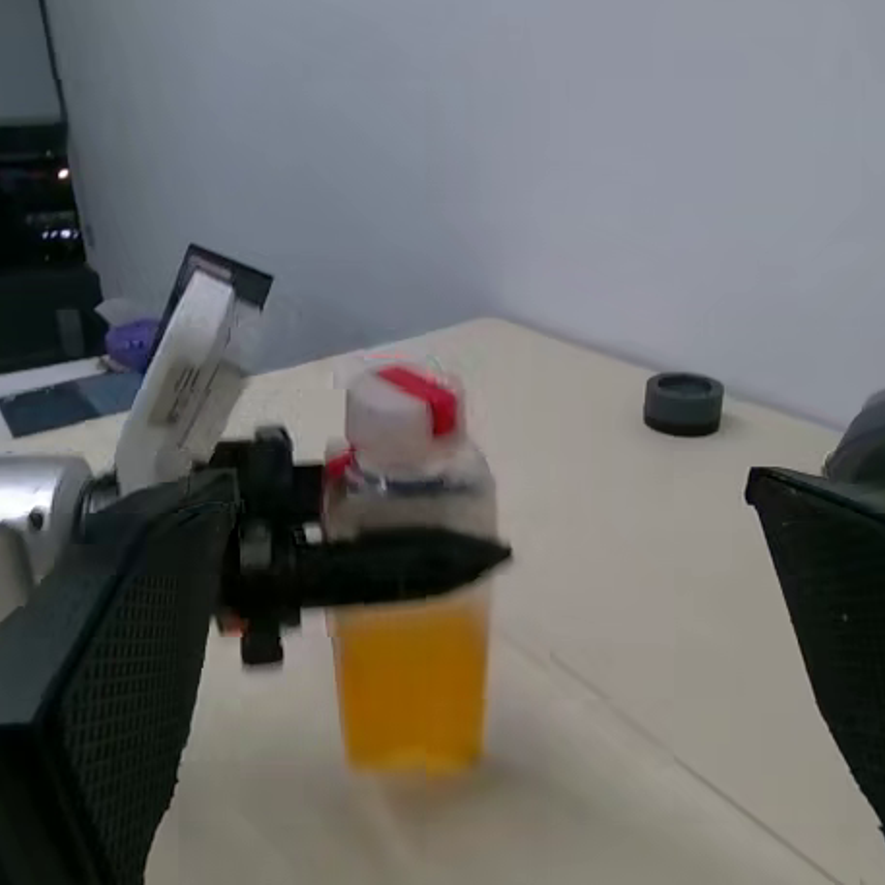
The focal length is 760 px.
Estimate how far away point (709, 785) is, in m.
0.30
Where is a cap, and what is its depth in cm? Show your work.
Location: (401, 411)
Edges: (347, 415), (461, 415)
Apparent size = 461 − 347 = 114 px
Physical size ≈ 3.5 cm
Depth = focal length × physical size / apparent size = 760 × 3.5 / 114 = 23.3 cm
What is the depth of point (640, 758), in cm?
31.8
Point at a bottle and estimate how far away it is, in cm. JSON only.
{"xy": [419, 725], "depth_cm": 27.9}
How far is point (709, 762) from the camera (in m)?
0.32
